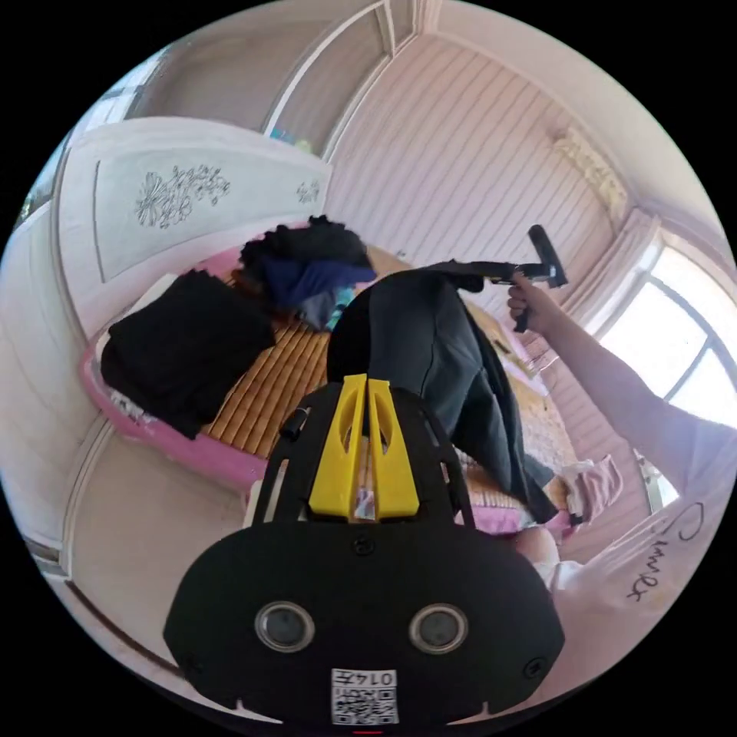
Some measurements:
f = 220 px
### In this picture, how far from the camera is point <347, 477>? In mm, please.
68 millimeters

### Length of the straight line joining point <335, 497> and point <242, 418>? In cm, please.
42.2 centimeters

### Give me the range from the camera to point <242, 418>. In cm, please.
39.3 centimeters

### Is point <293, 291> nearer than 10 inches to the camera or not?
no

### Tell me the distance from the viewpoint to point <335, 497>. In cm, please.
6.2 centimeters

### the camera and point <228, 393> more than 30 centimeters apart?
yes

